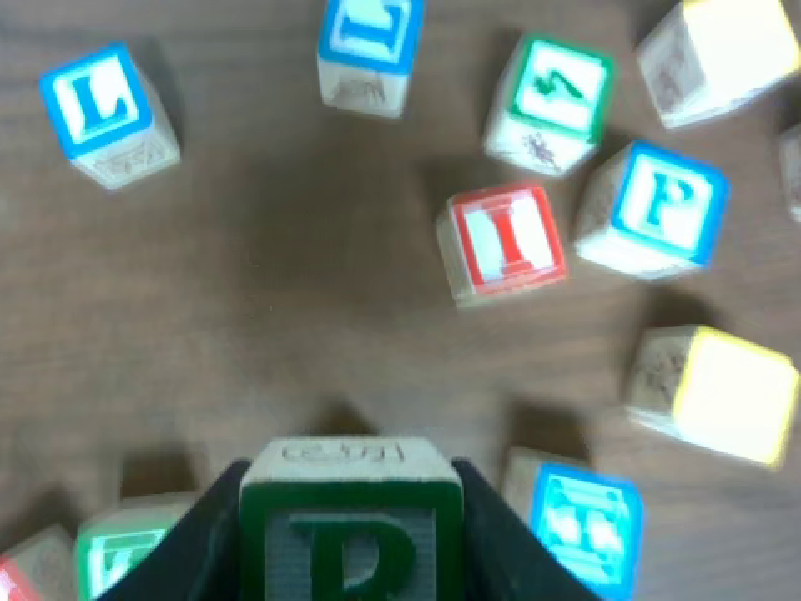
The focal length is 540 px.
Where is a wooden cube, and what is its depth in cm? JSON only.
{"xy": [558, 82], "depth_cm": 17.1}
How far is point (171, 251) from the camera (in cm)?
19.6
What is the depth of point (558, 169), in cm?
19.2
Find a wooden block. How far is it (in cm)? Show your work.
Position in the image: (713, 393)
Endpoints: (699, 444), (733, 336)
Size in pixels = √((733 - 699)² + (444 - 336)²) = 113 px
Actual size ≈ 3.4 cm
Depth = focal length × actual size / size in pixels = 540 × 3.4 / 113 = 16.2 cm
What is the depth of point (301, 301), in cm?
19.4
